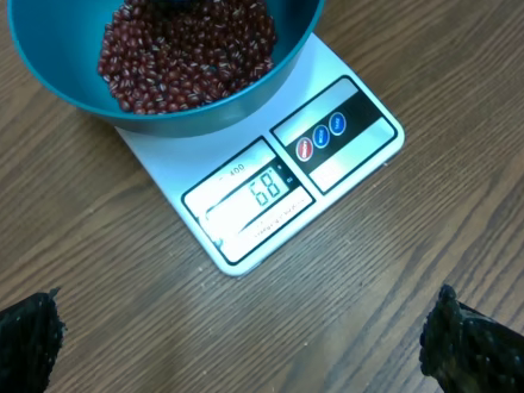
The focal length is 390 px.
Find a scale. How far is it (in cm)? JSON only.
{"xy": [343, 143], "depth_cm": 25.6}
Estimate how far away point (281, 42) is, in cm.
25.0
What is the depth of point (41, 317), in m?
0.088
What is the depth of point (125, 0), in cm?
26.5
